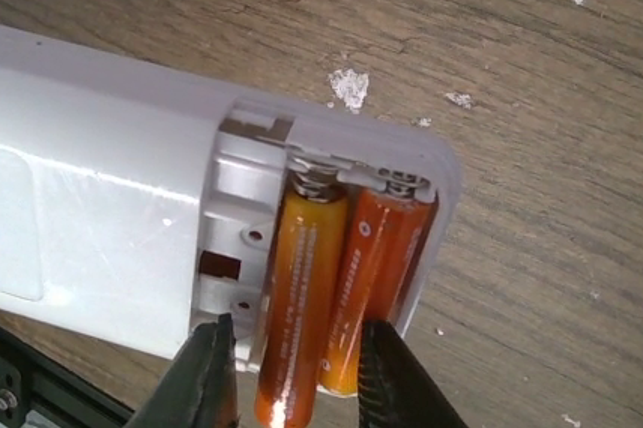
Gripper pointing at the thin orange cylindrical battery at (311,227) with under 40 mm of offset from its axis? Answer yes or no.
yes
